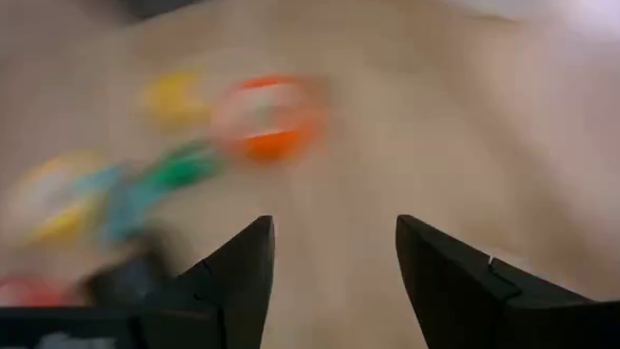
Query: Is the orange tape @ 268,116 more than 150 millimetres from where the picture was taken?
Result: yes
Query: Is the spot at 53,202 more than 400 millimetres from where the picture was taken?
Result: no
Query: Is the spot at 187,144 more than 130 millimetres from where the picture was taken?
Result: yes
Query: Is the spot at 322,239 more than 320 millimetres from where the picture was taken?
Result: no
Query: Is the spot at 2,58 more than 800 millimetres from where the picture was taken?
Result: no
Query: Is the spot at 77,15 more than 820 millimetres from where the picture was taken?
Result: no
